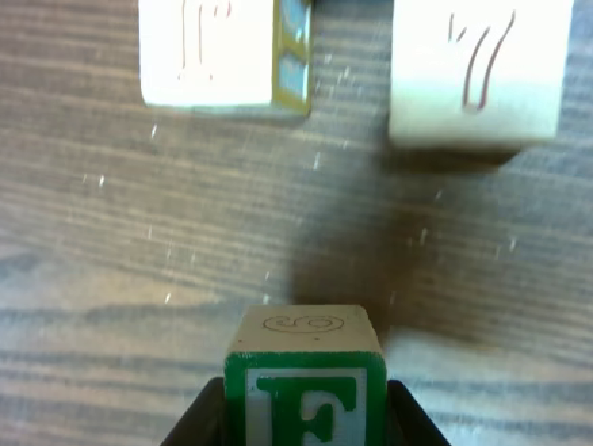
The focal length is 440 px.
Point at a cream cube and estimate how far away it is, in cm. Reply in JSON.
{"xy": [479, 48], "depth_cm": 7.8}
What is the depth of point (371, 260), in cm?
12.0
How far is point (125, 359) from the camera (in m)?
0.15
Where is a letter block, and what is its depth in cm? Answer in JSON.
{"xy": [305, 363], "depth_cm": 7.9}
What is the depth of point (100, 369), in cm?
14.9
